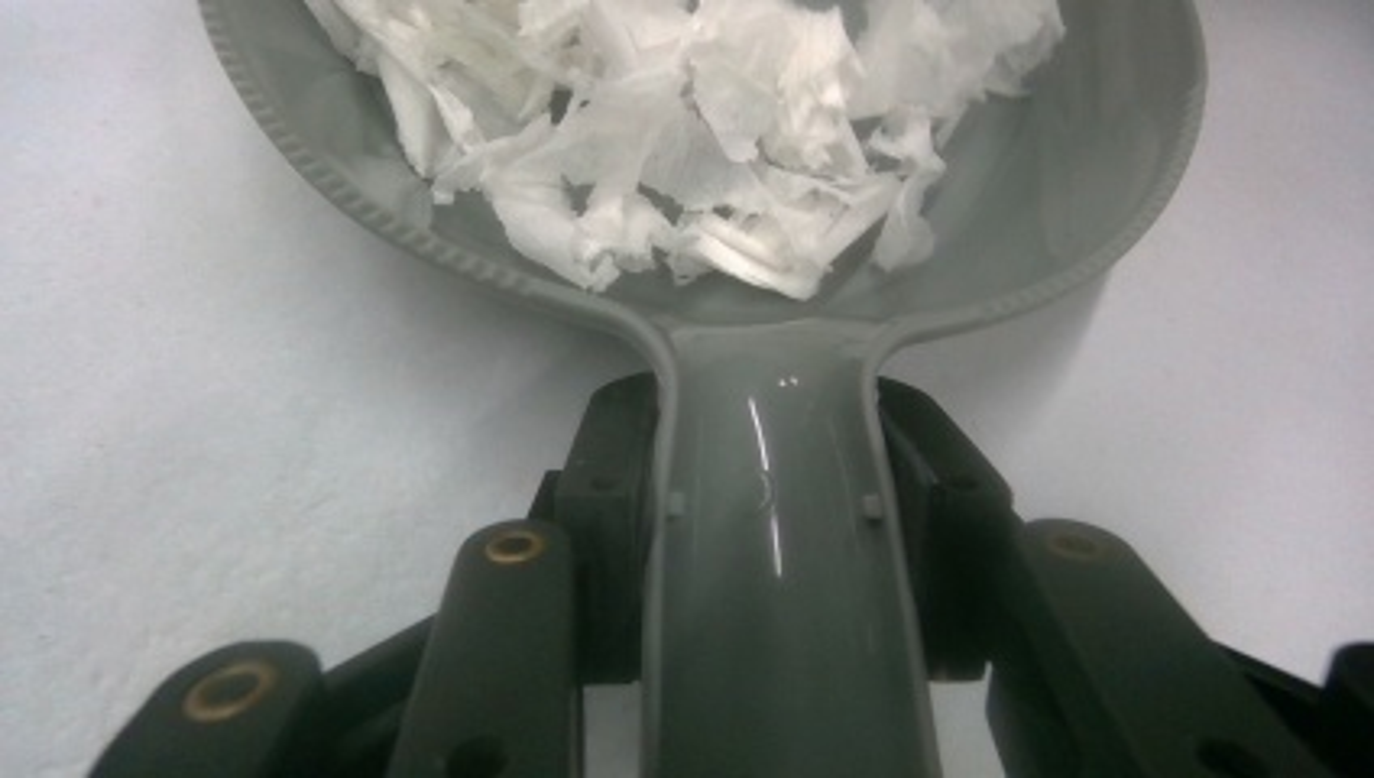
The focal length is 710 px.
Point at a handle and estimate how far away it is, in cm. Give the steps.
Location: (785, 666)
Edges: (652, 552), (899, 552)
Size in pixels = 899 - 652 = 247 px
Physical size: about 2.8 cm
Distance = focal length * physical size / size in pixels = 710 * 2.8 / 247 = 8.0 cm
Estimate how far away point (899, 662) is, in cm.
7.3
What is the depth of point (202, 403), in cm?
11.1
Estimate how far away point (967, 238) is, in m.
0.129
